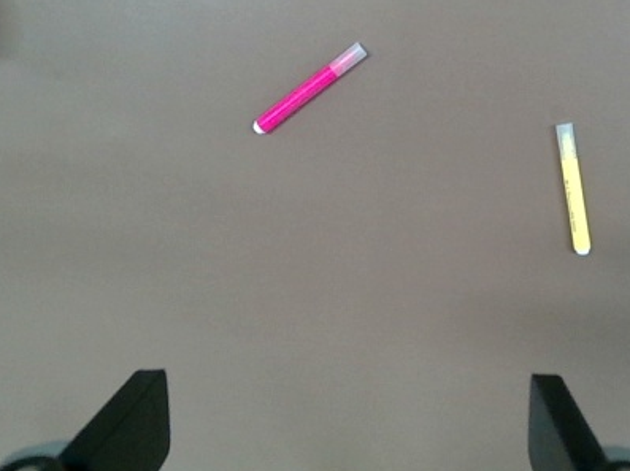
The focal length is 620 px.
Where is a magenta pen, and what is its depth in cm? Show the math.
Pixel: (351, 57)
Edges: (256, 130), (363, 48)
Apparent size = sqrt((363 - 256)**2 + (130 - 48)**2) = 135 px
Real size ~ 13.4 cm
Depth = focal length * real size / apparent size = 620 * 13.4 / 135 = 61.5 cm
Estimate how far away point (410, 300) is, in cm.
64.5
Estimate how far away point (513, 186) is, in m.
0.618
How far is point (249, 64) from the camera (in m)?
0.610
